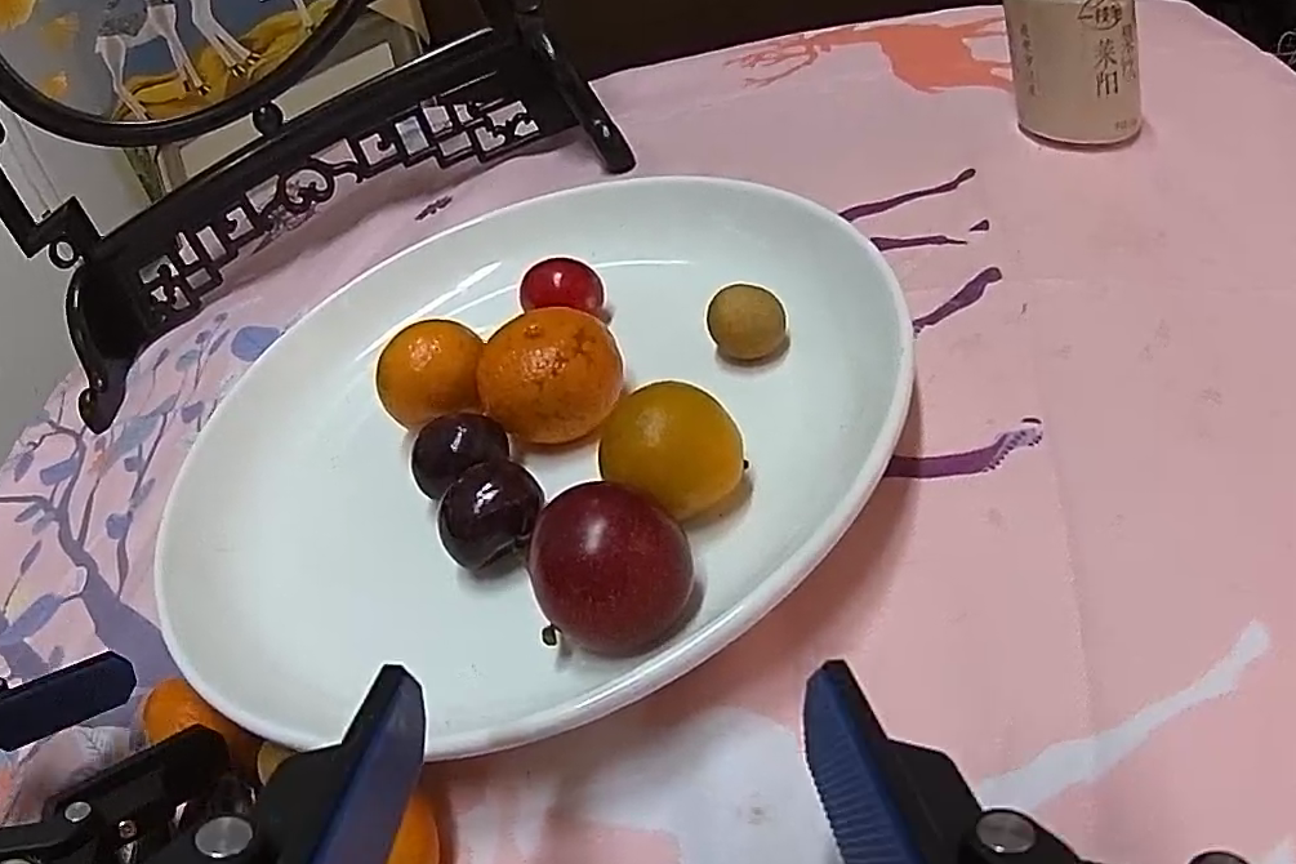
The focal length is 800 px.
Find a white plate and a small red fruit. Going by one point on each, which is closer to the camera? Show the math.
White plate: pixel (304, 570), depth: about 25.0 cm
Small red fruit: pixel (555, 279), depth: about 28.1 cm
Compare the depths: 25.0 < 28.1
Answer: white plate
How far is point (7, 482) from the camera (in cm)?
43.3
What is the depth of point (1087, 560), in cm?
16.7
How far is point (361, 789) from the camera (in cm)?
9.1
